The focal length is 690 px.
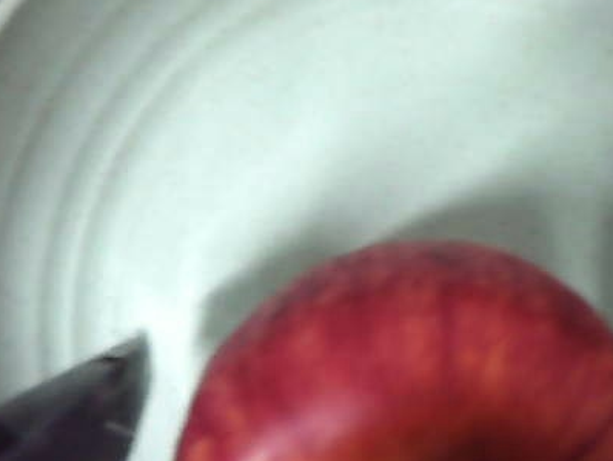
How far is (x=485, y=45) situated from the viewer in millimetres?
125

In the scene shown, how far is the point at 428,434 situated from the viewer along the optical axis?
2.74 inches

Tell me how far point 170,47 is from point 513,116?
0.210ft

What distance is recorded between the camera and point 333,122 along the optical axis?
13.4 cm

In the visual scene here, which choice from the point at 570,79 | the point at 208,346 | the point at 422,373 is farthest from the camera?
the point at 208,346

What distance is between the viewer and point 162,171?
0.139 meters

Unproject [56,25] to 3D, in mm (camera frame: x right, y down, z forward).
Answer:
(-40, -33, 117)

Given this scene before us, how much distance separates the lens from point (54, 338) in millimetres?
135

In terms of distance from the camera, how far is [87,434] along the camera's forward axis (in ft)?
0.367

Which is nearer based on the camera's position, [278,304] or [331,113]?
[278,304]

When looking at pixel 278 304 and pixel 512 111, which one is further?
pixel 512 111

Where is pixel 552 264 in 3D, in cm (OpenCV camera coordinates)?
(4.6, 0.6, 12.7)

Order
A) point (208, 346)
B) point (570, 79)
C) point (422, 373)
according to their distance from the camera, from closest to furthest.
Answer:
point (422, 373), point (570, 79), point (208, 346)

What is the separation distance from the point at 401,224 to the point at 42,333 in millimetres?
69

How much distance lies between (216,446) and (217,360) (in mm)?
12

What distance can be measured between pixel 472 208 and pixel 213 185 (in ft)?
0.167

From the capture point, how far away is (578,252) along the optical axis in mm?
125

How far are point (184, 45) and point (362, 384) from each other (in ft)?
0.268

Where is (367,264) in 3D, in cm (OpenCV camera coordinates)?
(0.7, 0.4, 8.2)

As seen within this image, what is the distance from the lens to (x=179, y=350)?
14.5cm

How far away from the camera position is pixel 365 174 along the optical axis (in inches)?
5.29

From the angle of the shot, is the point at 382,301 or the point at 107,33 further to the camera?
the point at 107,33
